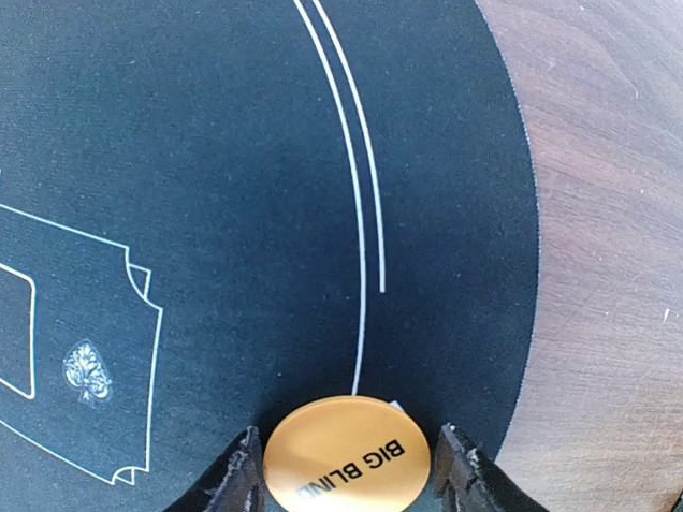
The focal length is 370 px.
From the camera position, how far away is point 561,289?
3.85 inches

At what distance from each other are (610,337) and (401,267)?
0.08 m

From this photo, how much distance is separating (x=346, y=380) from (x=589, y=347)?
0.08m

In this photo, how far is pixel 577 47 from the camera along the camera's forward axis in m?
0.09

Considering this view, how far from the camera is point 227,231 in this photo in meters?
0.09

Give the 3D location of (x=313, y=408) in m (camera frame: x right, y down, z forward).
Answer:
(-0.008, 0.040, 0.091)

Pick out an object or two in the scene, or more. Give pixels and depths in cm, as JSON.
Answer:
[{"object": "orange disc", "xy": [348, 455], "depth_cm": 9.0}]

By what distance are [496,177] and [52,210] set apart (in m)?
0.13

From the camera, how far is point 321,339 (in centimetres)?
9.3

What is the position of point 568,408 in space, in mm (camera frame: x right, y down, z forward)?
(78, 53, 101)

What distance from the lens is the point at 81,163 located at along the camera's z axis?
8.7cm

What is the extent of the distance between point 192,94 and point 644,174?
5.92 inches

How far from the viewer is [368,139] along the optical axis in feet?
0.30

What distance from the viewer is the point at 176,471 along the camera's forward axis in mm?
95

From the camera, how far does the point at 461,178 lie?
0.09m
